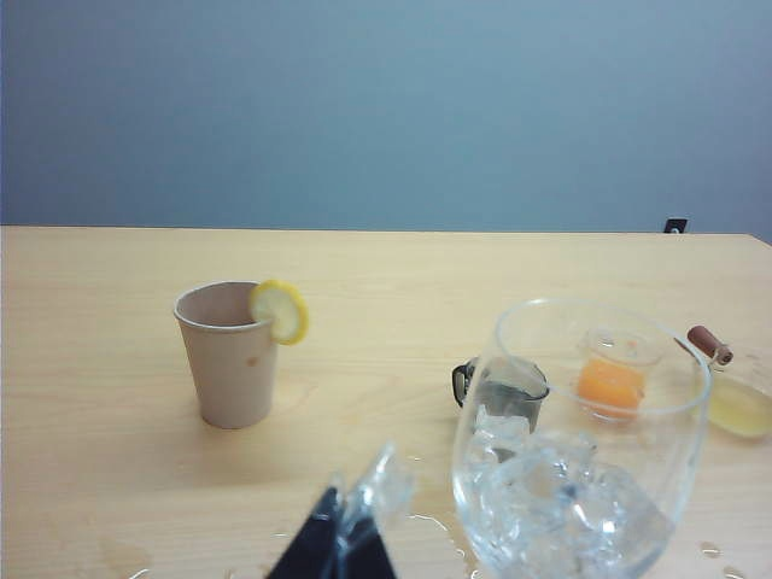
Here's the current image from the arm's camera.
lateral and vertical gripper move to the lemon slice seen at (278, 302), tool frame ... Left: 2.9 inches, then down: 4.3 inches
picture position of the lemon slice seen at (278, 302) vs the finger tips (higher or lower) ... Higher
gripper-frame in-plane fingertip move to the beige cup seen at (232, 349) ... Left: 4.2 inches, then down: 5.4 inches
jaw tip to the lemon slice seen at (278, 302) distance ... 11.5 inches
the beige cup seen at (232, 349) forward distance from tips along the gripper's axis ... 9.6 inches
